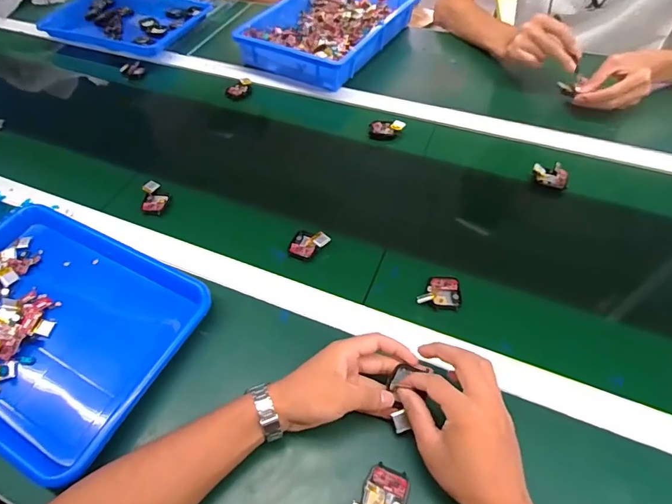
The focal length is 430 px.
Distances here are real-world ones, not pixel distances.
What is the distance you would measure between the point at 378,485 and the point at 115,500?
22.8 cm

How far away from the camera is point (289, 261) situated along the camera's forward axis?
0.57 m

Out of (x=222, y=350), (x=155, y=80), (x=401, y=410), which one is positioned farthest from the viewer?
(x=155, y=80)

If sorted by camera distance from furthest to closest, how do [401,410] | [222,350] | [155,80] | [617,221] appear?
[617,221], [155,80], [222,350], [401,410]

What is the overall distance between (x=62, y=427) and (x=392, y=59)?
2.740 ft

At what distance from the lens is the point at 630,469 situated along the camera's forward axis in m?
0.44

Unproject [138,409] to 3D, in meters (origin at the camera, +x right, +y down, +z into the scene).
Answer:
(-0.213, 0.169, 0.437)

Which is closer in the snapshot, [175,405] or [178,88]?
[175,405]

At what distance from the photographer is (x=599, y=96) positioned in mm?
733

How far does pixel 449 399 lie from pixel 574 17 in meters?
0.89

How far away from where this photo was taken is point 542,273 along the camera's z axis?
3.835ft

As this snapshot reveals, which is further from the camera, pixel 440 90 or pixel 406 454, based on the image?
pixel 440 90

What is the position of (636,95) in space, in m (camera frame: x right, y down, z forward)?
(0.453, -0.239, 0.726)

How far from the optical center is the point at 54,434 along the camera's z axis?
0.41 meters

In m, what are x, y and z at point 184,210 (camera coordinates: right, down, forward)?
(-0.233, -0.063, 0.635)

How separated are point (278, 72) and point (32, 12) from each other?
0.66 meters

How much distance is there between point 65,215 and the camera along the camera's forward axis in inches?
22.76

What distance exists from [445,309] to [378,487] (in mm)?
215

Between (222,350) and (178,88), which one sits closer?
(222,350)

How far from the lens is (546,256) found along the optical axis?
3.765 feet

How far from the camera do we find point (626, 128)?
3.413 feet

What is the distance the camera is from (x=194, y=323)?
0.46 meters

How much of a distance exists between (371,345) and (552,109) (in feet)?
2.13
